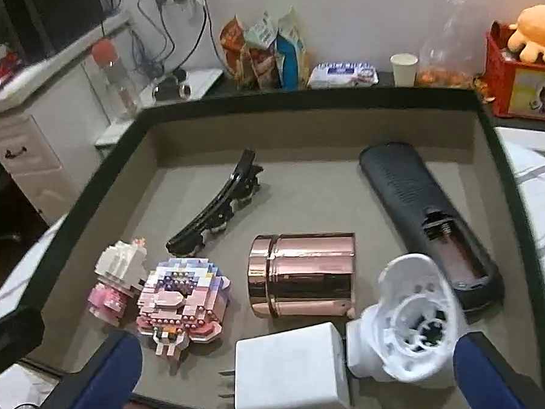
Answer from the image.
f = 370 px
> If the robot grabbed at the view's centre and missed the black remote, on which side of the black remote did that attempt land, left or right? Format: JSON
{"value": "left"}
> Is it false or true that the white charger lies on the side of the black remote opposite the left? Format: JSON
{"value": "false"}
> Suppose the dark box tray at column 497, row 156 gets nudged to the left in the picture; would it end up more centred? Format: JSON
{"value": "yes"}
